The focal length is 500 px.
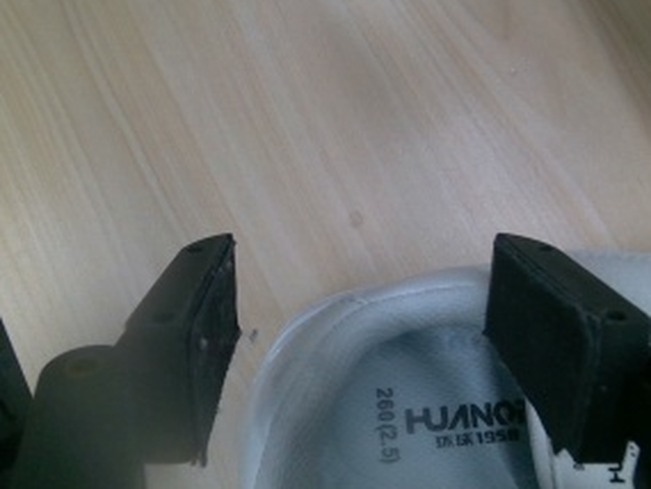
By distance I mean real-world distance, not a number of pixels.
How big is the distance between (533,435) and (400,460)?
0.038 meters

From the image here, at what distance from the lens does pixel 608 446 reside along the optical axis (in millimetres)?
73

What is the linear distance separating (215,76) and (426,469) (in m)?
0.167

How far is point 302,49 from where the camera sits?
8.04 inches

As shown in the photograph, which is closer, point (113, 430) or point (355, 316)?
point (113, 430)

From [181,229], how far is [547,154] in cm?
14.6

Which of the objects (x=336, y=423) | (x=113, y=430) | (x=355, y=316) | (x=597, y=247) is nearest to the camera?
(x=113, y=430)

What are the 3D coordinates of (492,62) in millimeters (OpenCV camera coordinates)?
(66, -72, 196)

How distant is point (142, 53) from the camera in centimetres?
21.1

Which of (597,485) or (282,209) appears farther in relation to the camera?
(282,209)

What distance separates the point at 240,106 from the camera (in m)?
0.204

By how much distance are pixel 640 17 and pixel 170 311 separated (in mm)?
211

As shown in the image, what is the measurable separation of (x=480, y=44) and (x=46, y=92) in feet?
0.606

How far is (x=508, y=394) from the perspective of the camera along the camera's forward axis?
0.144m

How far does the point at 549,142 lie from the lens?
0.624ft

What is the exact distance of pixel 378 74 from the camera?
0.655 feet

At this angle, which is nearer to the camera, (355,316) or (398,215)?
(355,316)

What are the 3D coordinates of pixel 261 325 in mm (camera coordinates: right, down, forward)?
(-25, 32, 194)

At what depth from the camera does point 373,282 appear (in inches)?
7.55

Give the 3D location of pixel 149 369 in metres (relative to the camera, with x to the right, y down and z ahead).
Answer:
(-0.025, 0.018, 0.071)

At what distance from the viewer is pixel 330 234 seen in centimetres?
19.5

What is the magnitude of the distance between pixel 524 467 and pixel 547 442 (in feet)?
0.078

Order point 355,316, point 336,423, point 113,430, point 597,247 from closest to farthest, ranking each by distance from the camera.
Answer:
point 113,430 → point 355,316 → point 336,423 → point 597,247
